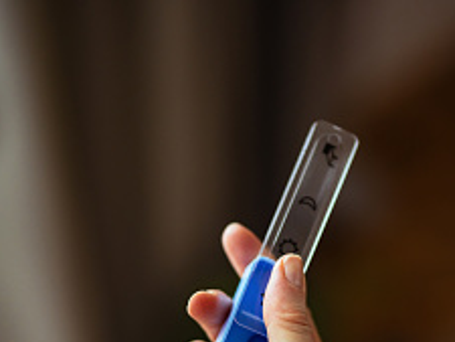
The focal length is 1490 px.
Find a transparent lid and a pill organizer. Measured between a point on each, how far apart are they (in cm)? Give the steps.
Transparent lid: at (310, 193), depth: about 65.9 cm
Pill organizer: at (245, 316), depth: about 63.3 cm
Offset in the image plane: about 6.2 cm
Depth offset = 65.9 - 63.3 = 2.6 cm
Total distance = sqrt(offset in the image plane^2 + depth offset^2) = sqrt(6.2^2 + 2.6^2) = 6.7 cm
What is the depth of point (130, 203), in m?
0.87
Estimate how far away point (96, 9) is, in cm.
76.4
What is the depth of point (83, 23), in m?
0.76
